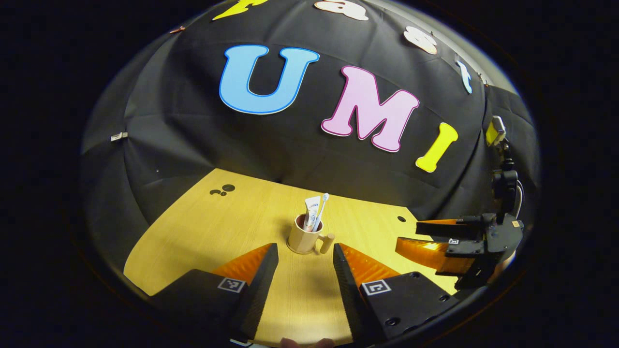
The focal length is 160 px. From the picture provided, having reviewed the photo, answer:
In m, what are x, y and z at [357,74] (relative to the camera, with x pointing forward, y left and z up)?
(0.410, -0.167, 0.416)

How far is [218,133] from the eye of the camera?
1.763 ft

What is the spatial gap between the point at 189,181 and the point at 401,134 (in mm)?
1022

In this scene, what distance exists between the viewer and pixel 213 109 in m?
0.469

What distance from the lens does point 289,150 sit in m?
0.606

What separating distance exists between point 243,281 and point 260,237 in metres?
0.409

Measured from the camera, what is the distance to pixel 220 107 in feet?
1.536

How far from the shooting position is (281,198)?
0.649 meters

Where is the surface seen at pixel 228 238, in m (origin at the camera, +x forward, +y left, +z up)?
(0.392, 0.248, -0.206)

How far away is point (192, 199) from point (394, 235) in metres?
0.878

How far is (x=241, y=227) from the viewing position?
0.447m

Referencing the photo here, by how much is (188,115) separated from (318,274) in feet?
2.729

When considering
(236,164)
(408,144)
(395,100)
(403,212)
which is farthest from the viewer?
(403,212)

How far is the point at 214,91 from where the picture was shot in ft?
1.379

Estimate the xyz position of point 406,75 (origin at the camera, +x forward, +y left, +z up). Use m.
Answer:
(0.392, -0.387, 0.467)

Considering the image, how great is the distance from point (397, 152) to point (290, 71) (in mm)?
558

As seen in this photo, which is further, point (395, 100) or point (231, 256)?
point (395, 100)

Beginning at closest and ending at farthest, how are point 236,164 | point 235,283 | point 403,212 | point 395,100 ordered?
point 235,283, point 395,100, point 236,164, point 403,212

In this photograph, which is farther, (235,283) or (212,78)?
(212,78)

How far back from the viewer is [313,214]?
1.233ft

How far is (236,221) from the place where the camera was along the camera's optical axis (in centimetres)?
46.4

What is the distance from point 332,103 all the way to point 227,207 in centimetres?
57.3
